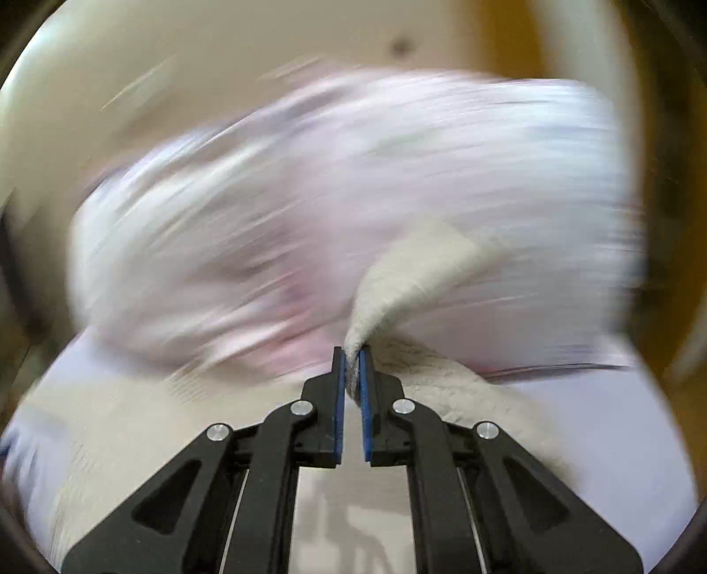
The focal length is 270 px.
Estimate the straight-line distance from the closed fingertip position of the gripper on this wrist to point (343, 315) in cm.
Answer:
13.3

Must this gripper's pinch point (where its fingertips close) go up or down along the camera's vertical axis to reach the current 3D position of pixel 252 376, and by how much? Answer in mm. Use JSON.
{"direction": "down", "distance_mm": 68}

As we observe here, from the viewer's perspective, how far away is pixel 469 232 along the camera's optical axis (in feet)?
0.639

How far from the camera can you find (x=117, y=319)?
0.284 meters

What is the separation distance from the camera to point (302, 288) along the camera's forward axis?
308 millimetres

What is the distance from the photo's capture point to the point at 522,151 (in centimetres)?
16.8

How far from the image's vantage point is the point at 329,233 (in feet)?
0.821

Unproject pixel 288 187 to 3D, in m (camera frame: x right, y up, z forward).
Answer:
(-0.066, 0.109, 0.270)

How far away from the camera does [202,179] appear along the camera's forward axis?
24.2 centimetres

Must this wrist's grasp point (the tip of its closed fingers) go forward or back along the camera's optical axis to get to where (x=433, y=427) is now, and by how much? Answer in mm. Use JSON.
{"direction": "back", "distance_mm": 64}

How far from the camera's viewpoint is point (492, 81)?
0.570ft

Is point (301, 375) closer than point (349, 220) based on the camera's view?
No

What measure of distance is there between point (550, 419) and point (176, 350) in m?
0.446

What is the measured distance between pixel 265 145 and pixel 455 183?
196 millimetres

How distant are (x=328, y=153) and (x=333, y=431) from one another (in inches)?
9.37

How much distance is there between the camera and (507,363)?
25.2 cm

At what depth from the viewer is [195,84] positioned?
0.965 ft

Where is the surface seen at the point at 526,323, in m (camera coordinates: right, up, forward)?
(0.166, -0.032, 0.216)

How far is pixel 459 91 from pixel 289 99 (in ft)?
0.628

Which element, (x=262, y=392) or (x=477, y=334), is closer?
(x=477, y=334)

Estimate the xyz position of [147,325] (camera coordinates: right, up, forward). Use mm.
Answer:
(-267, -47, 284)

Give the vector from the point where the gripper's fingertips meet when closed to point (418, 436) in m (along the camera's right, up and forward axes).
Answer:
(0.017, -0.002, -0.067)

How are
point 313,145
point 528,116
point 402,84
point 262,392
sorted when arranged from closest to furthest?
1. point 528,116
2. point 402,84
3. point 313,145
4. point 262,392

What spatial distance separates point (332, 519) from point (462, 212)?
266mm

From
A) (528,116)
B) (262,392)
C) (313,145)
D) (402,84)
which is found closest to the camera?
(528,116)

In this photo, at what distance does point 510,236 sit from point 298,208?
207 millimetres

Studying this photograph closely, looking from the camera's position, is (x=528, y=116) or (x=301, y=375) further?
(x=301, y=375)
